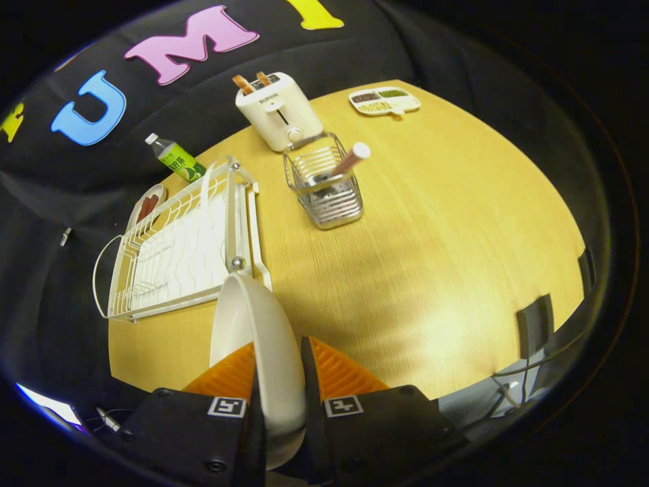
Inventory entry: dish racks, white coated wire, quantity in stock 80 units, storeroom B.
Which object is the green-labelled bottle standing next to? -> The white dish rack.
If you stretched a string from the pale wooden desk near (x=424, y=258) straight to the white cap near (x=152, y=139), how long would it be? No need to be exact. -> 58 centimetres
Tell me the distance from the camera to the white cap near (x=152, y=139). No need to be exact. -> 33 centimetres
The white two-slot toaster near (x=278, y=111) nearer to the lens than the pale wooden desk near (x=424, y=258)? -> no
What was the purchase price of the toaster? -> The photo cannot show that.
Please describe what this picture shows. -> A gripper with orange fingers is at a white bowl near a wooden table that holds a white dish rack, a toaster, a wire basket and a divided dish, with colourful letters on a black backdrop behind.
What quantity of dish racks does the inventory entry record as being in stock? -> The entry records 80 units in stock.
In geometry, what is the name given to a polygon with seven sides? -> A heptagon.
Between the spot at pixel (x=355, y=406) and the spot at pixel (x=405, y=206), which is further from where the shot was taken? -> the spot at pixel (x=405, y=206)
